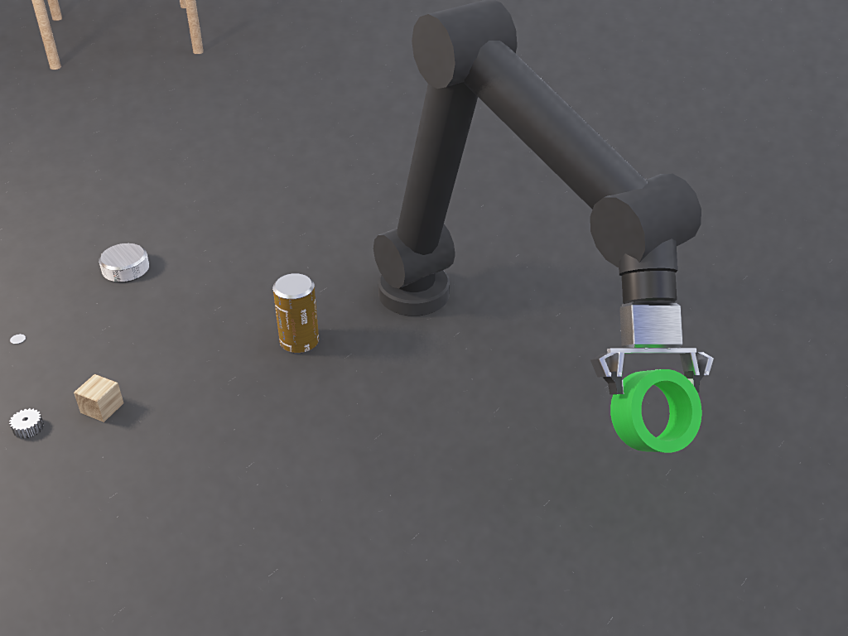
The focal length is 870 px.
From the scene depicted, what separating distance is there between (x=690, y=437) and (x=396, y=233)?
0.608 m

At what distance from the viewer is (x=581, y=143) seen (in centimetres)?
112.5

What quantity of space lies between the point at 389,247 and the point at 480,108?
0.843 m

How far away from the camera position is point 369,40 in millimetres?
2518

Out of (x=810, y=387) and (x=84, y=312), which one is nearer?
(x=810, y=387)

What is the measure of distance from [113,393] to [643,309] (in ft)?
2.595

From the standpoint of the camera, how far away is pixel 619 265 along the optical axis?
44.83 inches

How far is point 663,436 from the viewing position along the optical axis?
113.3cm

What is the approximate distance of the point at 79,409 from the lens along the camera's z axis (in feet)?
4.361

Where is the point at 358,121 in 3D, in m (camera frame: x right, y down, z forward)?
(-0.158, -0.479, 2.117)

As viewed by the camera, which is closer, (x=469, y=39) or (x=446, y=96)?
(x=469, y=39)

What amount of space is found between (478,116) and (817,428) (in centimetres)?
115.4

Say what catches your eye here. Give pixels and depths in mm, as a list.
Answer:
- cube [98, 397]: 1297 mm

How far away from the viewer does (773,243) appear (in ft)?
5.636

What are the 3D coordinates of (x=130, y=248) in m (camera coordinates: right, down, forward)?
(-0.547, -0.129, 1.621)

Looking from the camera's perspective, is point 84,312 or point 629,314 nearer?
point 629,314

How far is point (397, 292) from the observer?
1.523 meters

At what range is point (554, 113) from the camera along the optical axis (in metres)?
1.132
